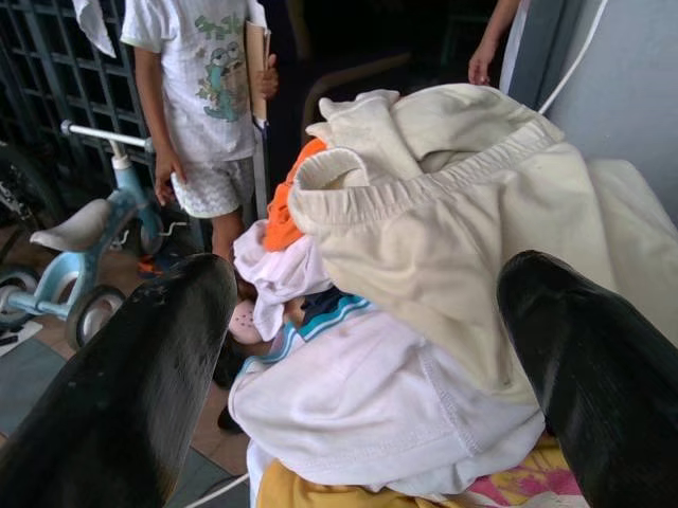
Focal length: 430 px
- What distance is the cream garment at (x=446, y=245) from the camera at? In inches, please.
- Close to 8.1in.
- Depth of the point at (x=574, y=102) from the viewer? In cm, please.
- I'd estimate 74.0cm.
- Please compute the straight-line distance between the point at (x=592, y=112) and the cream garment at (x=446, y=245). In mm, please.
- Close to 697mm.
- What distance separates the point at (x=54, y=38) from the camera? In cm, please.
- Looks like 110.6cm.
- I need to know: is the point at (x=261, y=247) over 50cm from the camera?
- No
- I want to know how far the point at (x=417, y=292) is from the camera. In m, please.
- It's 0.212m away.
